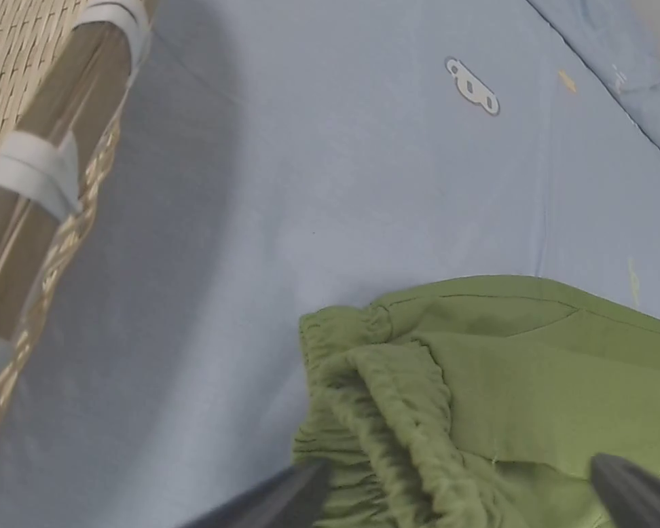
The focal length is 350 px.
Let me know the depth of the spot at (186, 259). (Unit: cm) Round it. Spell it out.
Thirteen centimetres.

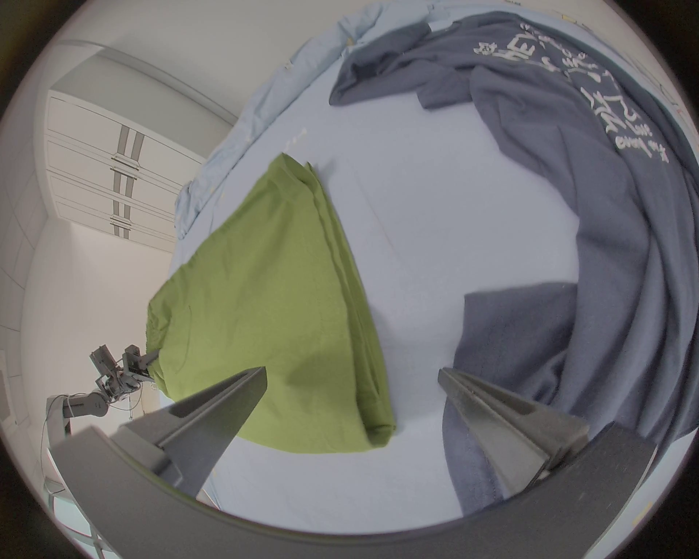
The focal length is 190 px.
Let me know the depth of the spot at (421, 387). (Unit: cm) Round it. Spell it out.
Nine centimetres.

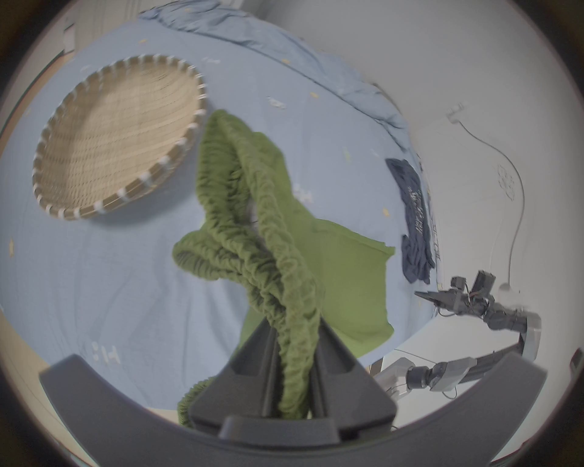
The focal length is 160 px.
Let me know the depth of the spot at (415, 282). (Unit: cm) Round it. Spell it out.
Fifty-two centimetres.

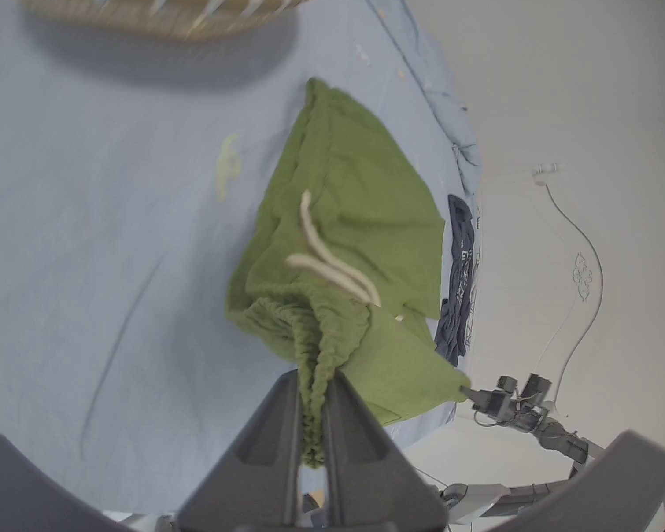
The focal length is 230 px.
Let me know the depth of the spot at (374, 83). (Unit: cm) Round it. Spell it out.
Thirty-two centimetres.

